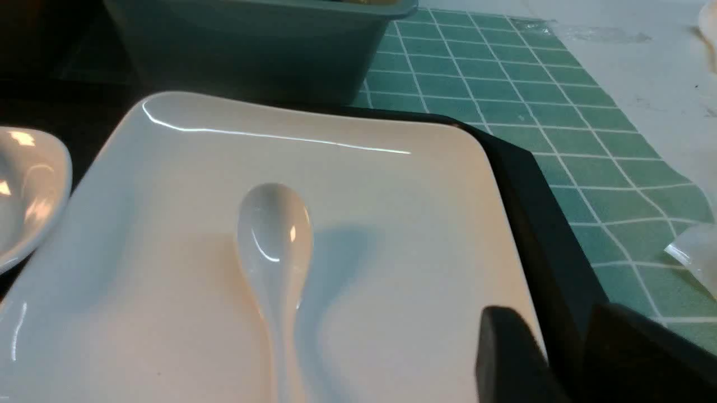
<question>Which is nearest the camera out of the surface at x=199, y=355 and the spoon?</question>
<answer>The surface at x=199, y=355</answer>
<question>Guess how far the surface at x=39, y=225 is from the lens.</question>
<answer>24.1 centimetres</answer>
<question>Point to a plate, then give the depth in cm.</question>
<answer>x=392, y=224, 30.4 centimetres</answer>
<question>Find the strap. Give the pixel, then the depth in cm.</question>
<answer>There isn't a strap in this view.</answer>
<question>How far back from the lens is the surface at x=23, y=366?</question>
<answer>20.5 centimetres</answer>
